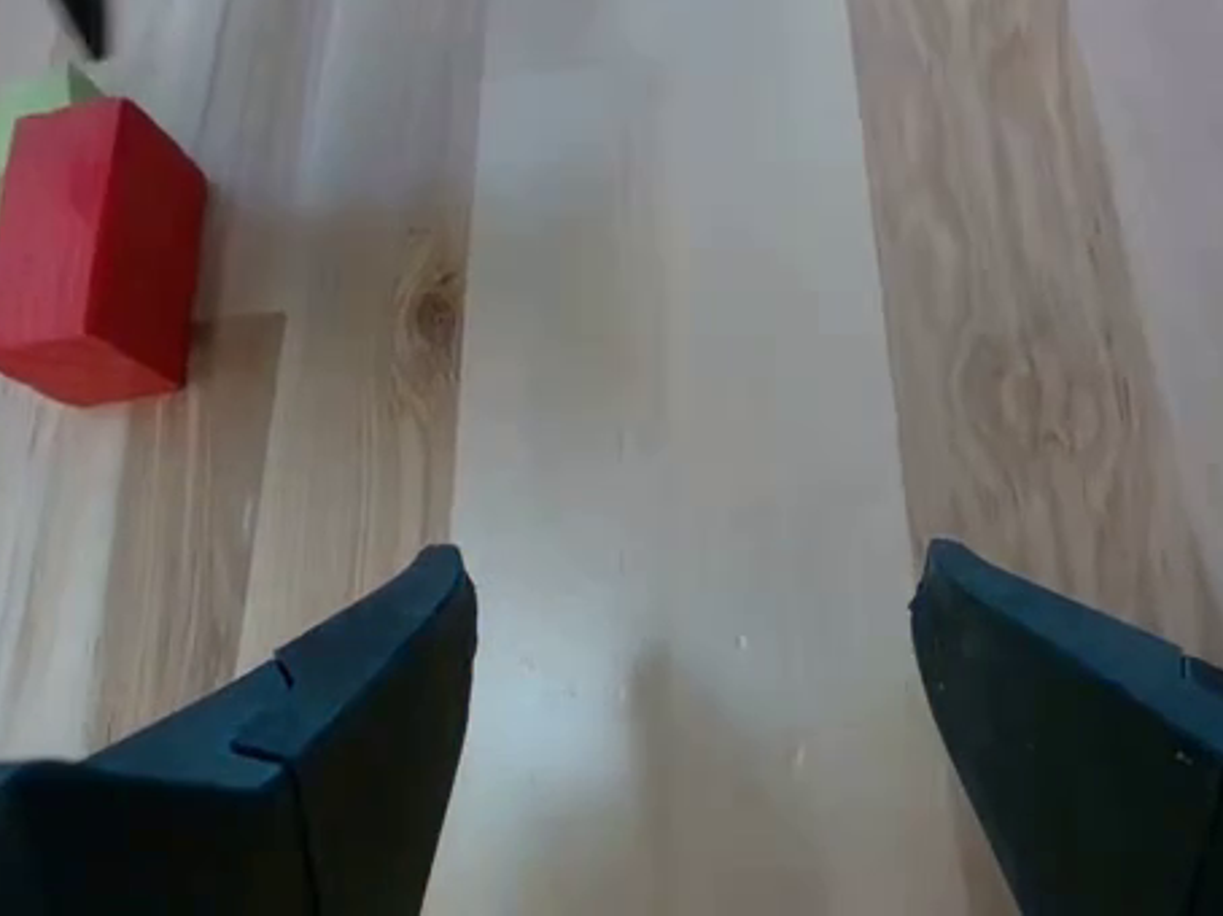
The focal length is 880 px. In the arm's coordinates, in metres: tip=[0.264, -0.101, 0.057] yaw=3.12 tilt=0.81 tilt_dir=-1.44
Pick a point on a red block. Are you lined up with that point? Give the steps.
Red block: pixel (98, 233)
Spot straight below the gripper: (716, 673)
Gap right in the picture ≈ -0.122 m
Gap up in the picture ≈ 0.086 m
Picture right, in the arm's axes = (cos(yaw), sin(yaw)) = (cos(3.12), sin(3.12)) = (-1.000, 0.022)
Picture up, in the arm's axes = (-sin(yaw), cos(yaw)) = (-0.022, -1.000)
Move = gap right * picture right + gap up * picture up = -0.122 * (-1.000, 0.022) + 0.086 * (-0.022, -1.000) = (0.120, -0.089) m
Goal = tip + move = (0.264, -0.101) + (0.120, -0.089) = (0.384, -0.190) m
Length of the move = sqrt(0.120^2 + (-0.089)^2) = 0.149 m
Lined up (within 0.02 m)? 0.149 >= 0.02, so no
